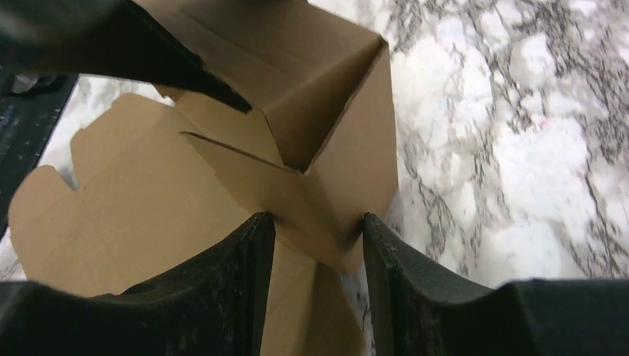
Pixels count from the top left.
Pixel x=611, y=177 is at a depth of 15.4 centimetres.
From the viewpoint of this photo, pixel x=586, y=268 is 14.2 centimetres away.
Of pixel x=288, y=261 and pixel x=116, y=236, the more remote from the camera is pixel x=116, y=236.
Along the camera's viewing axis, pixel x=376, y=120 is 12.7 centimetres out.
